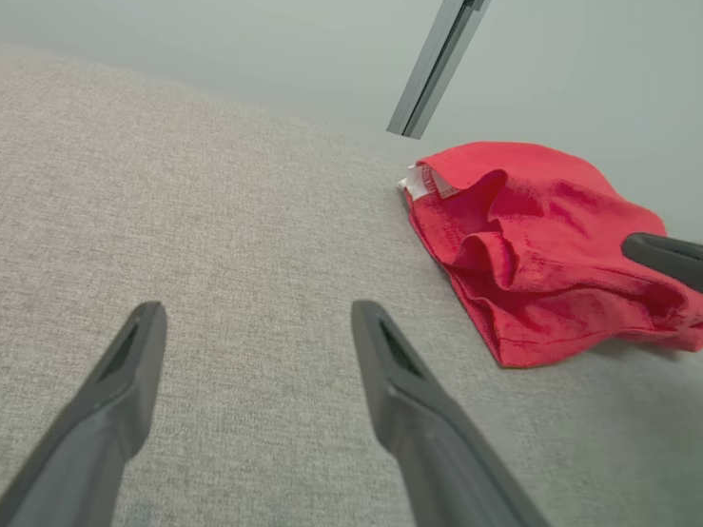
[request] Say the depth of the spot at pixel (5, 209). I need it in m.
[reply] 0.202m.
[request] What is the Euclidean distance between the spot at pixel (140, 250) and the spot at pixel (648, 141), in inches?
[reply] 38.4in.
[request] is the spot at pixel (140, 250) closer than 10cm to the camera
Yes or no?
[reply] No.
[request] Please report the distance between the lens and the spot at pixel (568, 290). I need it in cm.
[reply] 26.2cm.
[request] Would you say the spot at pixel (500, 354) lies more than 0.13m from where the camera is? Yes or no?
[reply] Yes.
